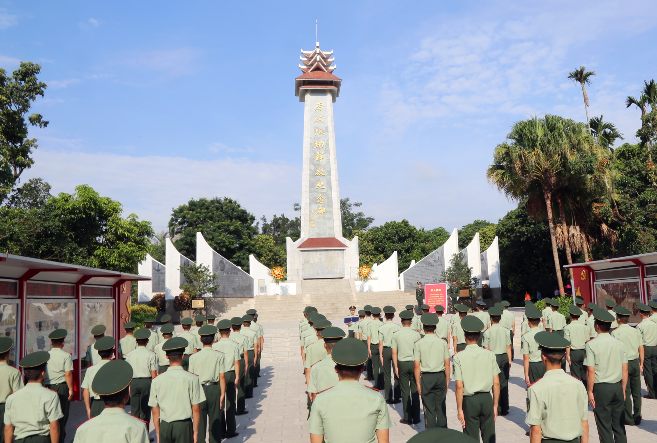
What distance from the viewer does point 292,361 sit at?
14.7 meters

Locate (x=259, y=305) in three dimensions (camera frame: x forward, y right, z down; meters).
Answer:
(23.59, -3.31, 4.03)

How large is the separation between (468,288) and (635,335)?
15768 mm

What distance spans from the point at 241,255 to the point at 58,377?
110ft

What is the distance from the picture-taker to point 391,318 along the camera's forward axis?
8.07 m

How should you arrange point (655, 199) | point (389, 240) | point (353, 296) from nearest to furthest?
point (655, 199) < point (353, 296) < point (389, 240)

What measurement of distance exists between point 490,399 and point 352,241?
76.1 ft

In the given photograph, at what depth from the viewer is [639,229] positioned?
18203 mm

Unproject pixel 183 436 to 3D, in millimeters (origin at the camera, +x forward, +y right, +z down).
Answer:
(4383, -1285, 1911)

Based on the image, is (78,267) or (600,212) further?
(600,212)

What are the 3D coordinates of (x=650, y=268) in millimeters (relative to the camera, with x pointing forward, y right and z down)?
(11422, 7451, 1087)

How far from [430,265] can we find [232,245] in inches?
744

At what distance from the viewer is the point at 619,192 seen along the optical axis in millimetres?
18969

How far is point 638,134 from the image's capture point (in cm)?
1820

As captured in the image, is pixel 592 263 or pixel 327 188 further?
pixel 327 188

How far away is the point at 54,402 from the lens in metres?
4.15

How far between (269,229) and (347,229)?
31.0 ft

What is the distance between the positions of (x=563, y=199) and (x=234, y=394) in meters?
16.5

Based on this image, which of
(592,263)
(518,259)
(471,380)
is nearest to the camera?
(471,380)

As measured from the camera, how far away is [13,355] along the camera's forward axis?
25.1 feet

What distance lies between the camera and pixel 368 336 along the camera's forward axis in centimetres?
927

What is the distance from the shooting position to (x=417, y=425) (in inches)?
285

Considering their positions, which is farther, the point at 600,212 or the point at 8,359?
the point at 600,212
